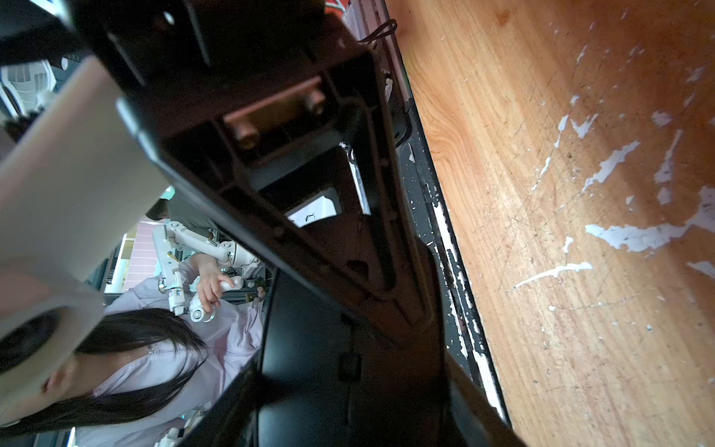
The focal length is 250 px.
<question>Between the surface at (638,330) and the surface at (594,364), what's the distance?
(a) 18 mm
(b) 33 mm
(c) 10 mm
(d) 59 mm</question>
<answer>(b) 33 mm</answer>
<question>what is distance of the surface at (638,330) to the camera
(a) 312 mm
(b) 148 mm
(c) 657 mm</question>
<answer>(b) 148 mm</answer>
<question>Determine the distance from the surface at (114,375) to the surface at (627,195).
(a) 2312 mm
(b) 1569 mm
(c) 1065 mm</question>
<answer>(c) 1065 mm</answer>
<question>Which one's nearer, the surface at (627,195) or the surface at (466,16)?
(a) the surface at (466,16)
(b) the surface at (627,195)</question>
<answer>(b) the surface at (627,195)</answer>
<question>What is the true 3D distance from the surface at (636,53) to the surface at (466,16)?
(a) 81 mm
(b) 18 mm
(c) 38 mm
(d) 172 mm</question>
<answer>(d) 172 mm</answer>
<question>I want the one farther from the camera, the surface at (568,250) or the surface at (114,375).
(a) the surface at (568,250)
(b) the surface at (114,375)</question>
<answer>(b) the surface at (114,375)</answer>
<question>Give me the depth of the surface at (636,53).
(a) 327 mm
(b) 661 mm
(c) 162 mm</question>
<answer>(c) 162 mm</answer>
